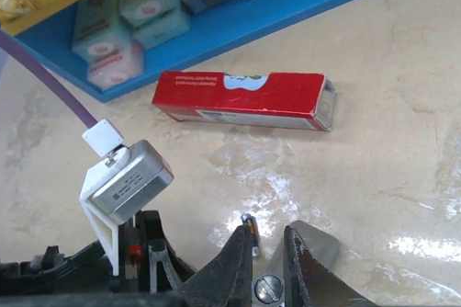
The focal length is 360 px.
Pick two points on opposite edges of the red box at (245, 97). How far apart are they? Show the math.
Actual span ≈ 18.7 cm
Edges: (155, 91), (334, 103)
Span in the image = √((334 - 155)² + (103 - 91)²) = 179 px
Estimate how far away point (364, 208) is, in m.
0.307
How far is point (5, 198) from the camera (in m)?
0.512
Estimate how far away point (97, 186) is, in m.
0.191
